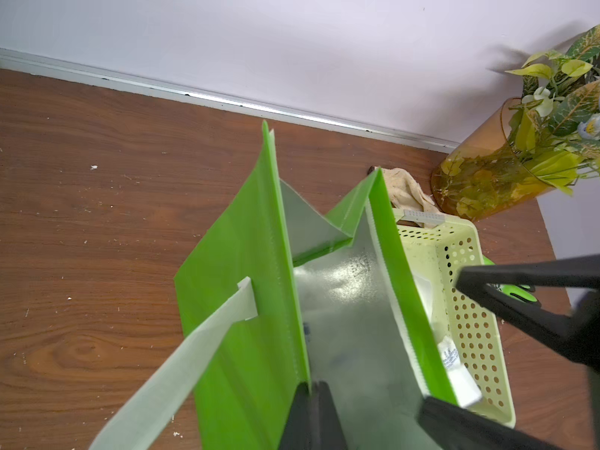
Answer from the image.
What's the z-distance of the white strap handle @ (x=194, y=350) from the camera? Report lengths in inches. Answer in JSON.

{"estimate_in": 4.4}

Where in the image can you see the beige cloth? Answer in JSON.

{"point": [408, 191]}

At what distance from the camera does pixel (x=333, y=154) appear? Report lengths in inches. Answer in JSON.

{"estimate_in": 20.2}

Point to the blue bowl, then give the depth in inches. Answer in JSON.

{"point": null, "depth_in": null}

